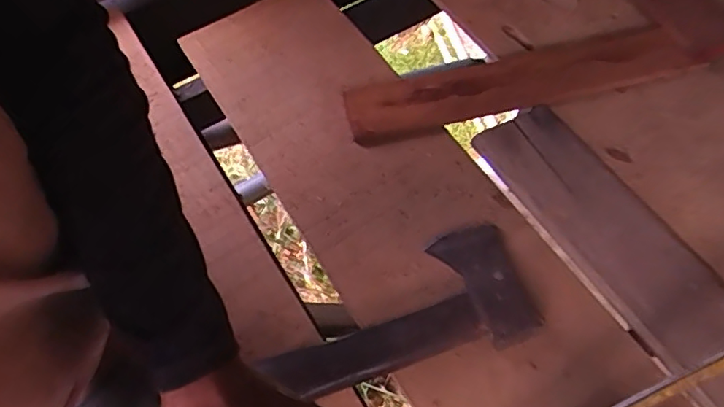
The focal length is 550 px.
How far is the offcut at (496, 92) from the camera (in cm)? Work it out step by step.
Edge pixels: (349, 125), (684, 53)
Actual span ~ 37.6 cm
Span in the image = sqrt((684 - 349)**2 + (125 - 53)**2) = 343 px
Depth = focal length * actual span / span in the image = 550 * 37.6 / 343 = 60.3 cm
